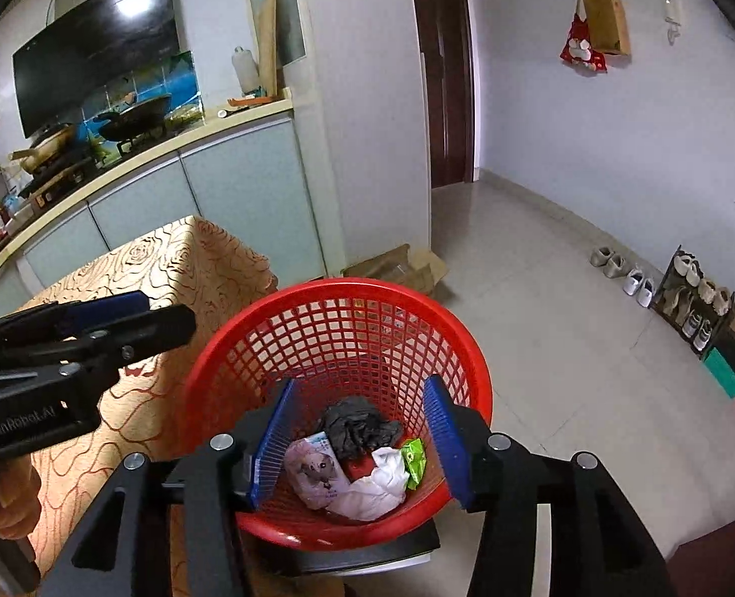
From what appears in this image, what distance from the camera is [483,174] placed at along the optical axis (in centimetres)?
207.5

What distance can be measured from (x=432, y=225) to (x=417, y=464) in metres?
1.523

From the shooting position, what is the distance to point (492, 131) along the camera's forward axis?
5.906 ft

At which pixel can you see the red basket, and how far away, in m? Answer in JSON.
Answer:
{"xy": [336, 310], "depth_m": 0.272}

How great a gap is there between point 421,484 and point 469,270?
1.192 meters

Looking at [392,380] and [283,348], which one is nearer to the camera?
[283,348]

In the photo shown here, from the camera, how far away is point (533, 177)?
1684 millimetres

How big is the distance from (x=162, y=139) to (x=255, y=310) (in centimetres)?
99.4

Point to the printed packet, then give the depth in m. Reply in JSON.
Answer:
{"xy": [314, 468], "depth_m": 0.277}

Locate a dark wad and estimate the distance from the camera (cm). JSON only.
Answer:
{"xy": [359, 425], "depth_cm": 29.8}

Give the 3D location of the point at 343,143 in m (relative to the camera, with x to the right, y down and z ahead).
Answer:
(-0.061, -0.408, 0.739)

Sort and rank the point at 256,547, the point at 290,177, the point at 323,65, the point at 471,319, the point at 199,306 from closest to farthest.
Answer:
the point at 256,547
the point at 199,306
the point at 323,65
the point at 290,177
the point at 471,319

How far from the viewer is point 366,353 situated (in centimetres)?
30.0

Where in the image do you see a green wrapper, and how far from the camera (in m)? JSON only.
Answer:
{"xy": [413, 458], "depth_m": 0.271}

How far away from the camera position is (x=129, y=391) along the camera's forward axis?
183 millimetres

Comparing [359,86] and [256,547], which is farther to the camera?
[359,86]

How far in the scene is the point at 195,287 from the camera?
0.330 m

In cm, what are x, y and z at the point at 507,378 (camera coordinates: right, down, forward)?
(45.7, 25.7, 91.4)

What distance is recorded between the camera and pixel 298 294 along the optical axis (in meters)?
0.260

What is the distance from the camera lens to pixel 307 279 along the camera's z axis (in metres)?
1.285

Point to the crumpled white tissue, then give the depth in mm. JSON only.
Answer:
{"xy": [374, 491], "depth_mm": 260}

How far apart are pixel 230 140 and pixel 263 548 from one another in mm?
1012
